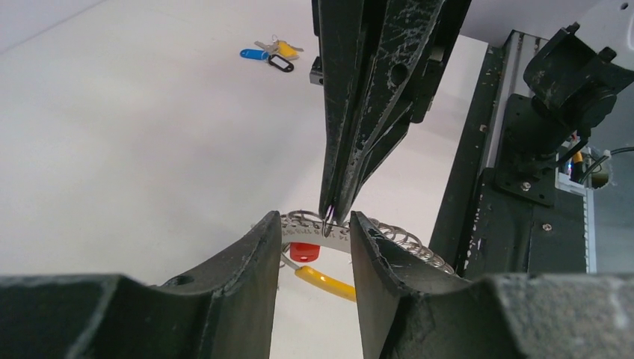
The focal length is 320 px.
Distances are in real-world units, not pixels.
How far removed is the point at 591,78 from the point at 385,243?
34.8 centimetres

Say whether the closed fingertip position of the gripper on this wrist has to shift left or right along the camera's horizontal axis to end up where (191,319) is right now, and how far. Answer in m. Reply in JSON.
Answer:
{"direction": "left", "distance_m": 0.017}

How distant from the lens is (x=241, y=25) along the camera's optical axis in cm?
59.1

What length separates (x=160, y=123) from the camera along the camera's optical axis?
0.435 meters

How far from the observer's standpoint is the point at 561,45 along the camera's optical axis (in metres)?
0.336

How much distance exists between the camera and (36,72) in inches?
18.97

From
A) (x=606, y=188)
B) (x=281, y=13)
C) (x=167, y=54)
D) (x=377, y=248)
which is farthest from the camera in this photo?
(x=281, y=13)

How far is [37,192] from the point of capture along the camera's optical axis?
14.23 inches

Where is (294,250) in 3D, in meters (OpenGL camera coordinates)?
(-0.015, -0.042, -0.199)

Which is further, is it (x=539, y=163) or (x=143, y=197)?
(x=539, y=163)

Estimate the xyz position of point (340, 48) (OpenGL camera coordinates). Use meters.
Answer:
(0.009, 0.059, -0.143)

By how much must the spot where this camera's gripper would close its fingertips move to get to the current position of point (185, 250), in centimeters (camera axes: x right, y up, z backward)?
(-13.6, -5.4, -18.1)

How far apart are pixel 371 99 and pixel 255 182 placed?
10.31 inches

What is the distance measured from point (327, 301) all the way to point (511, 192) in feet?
0.836

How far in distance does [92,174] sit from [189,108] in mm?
148

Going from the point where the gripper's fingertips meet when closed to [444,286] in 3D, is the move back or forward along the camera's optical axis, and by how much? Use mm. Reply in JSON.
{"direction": "back", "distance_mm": 82}

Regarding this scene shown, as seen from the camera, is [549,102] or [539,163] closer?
[549,102]

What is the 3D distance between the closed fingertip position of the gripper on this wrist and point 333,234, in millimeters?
33

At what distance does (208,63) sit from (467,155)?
420mm

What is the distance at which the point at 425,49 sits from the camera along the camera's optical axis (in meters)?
0.151

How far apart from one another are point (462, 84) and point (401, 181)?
238 millimetres

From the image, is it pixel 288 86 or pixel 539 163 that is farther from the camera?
pixel 288 86

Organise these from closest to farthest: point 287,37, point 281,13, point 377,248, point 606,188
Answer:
point 377,248 < point 606,188 < point 287,37 < point 281,13

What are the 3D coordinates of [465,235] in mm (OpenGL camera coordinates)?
(165, -60, -363)

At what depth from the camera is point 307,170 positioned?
0.399 metres

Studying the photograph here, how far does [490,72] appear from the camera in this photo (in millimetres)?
557

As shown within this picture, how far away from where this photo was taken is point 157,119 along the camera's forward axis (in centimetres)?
43.8
